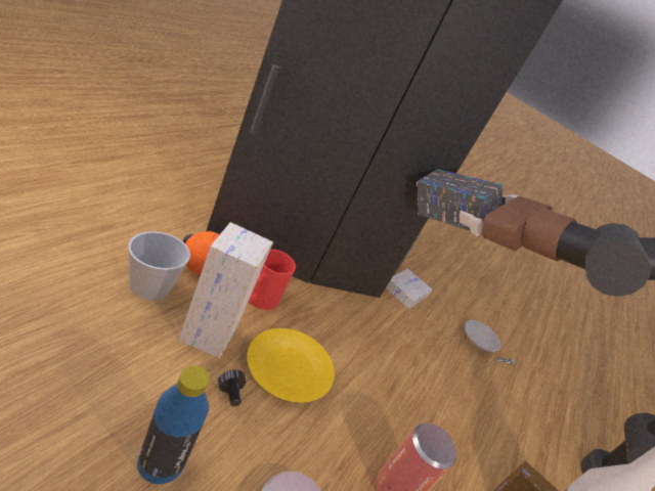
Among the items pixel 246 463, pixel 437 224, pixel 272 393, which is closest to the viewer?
pixel 246 463

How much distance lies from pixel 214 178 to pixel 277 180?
343 mm

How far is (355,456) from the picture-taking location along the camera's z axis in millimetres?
704

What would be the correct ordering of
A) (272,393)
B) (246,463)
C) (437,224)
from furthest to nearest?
(437,224)
(272,393)
(246,463)

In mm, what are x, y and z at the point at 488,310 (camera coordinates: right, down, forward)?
(410, 166, 1183)

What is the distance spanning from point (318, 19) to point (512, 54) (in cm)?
31.2

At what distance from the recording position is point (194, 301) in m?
0.706

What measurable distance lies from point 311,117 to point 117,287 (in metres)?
0.417

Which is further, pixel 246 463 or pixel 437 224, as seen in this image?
pixel 437 224

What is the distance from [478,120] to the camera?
2.653 feet

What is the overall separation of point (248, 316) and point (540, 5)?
2.265 feet

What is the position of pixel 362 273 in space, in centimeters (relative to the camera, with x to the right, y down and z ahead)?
(7.4, 5.9, 99.1)

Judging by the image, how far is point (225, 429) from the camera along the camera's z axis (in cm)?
66.5

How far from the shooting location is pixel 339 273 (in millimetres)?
982

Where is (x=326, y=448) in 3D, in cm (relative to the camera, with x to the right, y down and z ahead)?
(0.0, 29.6, 69.8)

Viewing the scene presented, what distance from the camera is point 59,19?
153.9 centimetres

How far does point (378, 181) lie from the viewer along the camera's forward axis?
0.859m

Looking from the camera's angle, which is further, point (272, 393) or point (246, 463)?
point (272, 393)

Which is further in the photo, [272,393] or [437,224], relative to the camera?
[437,224]

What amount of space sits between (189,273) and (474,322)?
0.630 m

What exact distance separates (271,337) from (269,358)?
1.60 inches

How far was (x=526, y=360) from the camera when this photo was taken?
1.072m

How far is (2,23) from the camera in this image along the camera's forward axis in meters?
1.366
